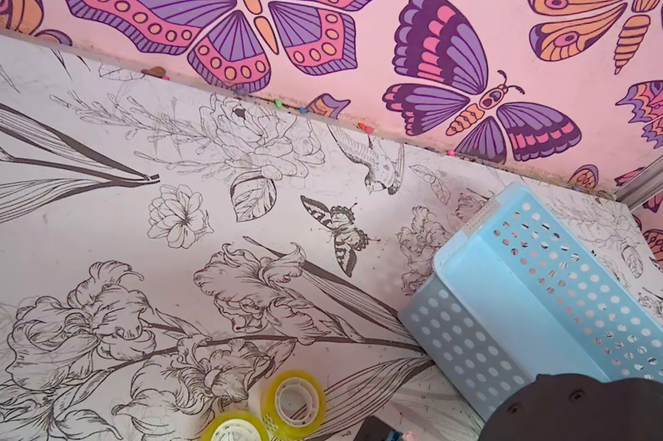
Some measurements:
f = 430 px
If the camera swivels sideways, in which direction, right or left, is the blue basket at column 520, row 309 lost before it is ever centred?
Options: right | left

left

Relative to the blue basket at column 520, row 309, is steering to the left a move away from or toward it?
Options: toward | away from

away from

